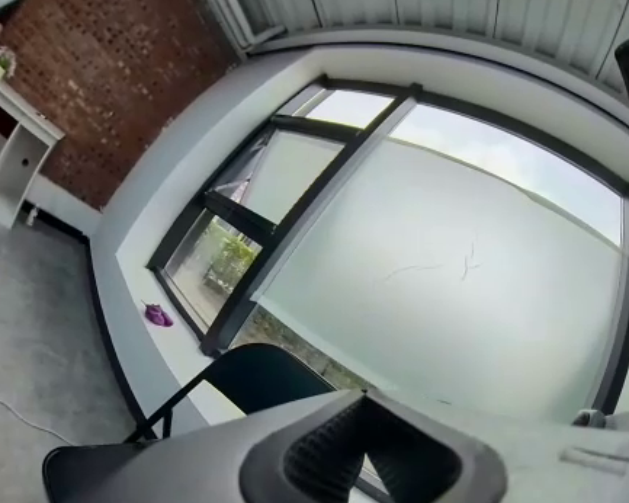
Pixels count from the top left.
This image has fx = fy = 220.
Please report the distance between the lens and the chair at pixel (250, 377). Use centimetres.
The depth is 48.5 centimetres.
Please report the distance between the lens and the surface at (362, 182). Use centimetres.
The depth is 118.6 centimetres.
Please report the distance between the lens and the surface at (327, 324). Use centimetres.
The depth is 93.1 centimetres.
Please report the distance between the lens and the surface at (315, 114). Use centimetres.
The depth is 174.7 centimetres.
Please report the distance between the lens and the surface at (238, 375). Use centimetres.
The depth is 49.0 centimetres.
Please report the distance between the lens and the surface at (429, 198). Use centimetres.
The depth is 99.1 centimetres.
